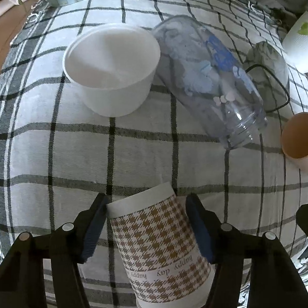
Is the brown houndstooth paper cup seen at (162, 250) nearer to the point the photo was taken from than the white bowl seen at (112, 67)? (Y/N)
Y.
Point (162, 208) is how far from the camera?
Roughly 98 mm.
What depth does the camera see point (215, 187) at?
Roughly 153 mm from the viewpoint.
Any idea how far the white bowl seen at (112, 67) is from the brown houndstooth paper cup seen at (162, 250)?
Just about 147 mm.
